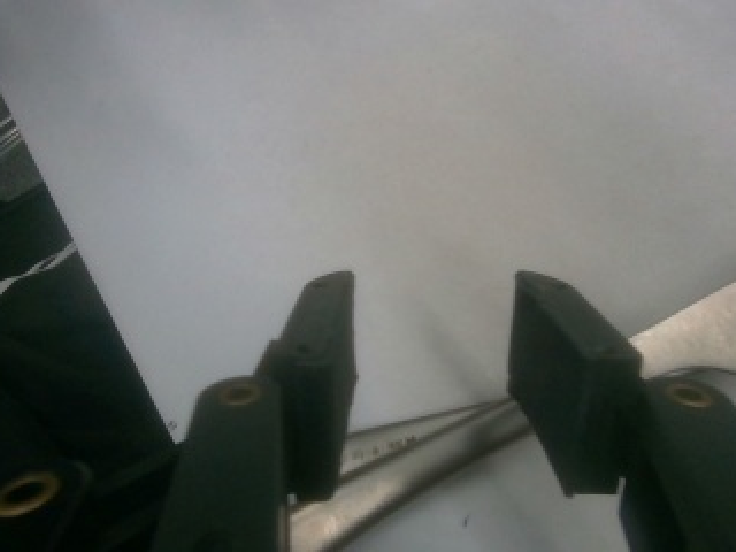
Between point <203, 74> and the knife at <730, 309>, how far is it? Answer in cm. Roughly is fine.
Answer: 20 cm
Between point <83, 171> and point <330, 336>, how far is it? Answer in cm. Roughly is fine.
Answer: 17 cm
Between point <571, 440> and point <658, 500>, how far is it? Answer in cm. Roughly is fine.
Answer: 2 cm
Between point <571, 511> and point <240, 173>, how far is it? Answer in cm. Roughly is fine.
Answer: 15 cm
